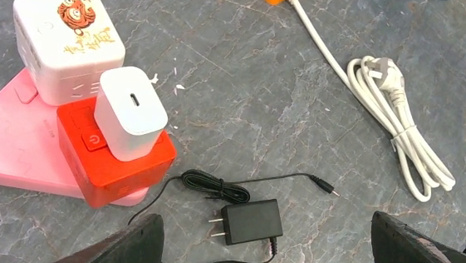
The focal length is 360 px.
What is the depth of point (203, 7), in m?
0.380
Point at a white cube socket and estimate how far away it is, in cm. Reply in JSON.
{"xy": [70, 44], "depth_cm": 23.8}
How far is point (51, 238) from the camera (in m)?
0.290
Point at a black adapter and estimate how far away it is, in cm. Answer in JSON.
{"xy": [251, 219], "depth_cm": 31.7}
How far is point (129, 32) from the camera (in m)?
0.349
